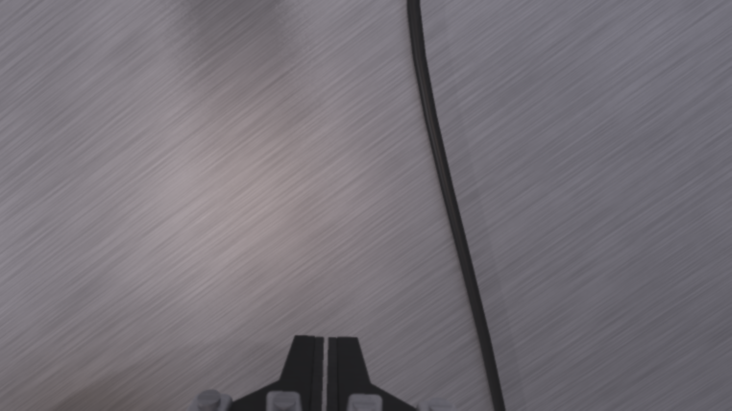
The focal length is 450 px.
Pointing the fingers straight at the point at (144,239) calls for a shift of 8.4 cm left and 0.2 cm up.
Lining up the fingers on the point at (93,139) means moving them 10.2 cm left and 4.8 cm up.
The lateral correction needed for the point at (273,272) is to the left.
